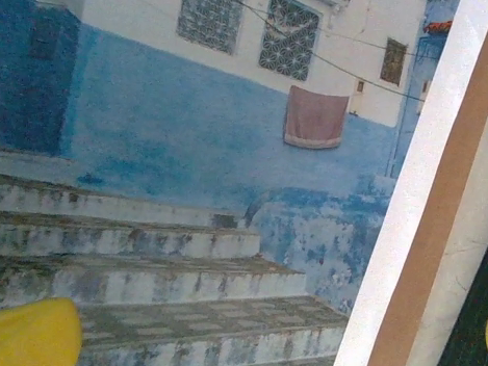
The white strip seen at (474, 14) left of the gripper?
no
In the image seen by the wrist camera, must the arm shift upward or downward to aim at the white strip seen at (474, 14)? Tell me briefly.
Up, as the camera sees it.
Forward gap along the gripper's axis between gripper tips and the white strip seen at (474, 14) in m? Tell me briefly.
The white strip seen at (474, 14): 0.090 metres.
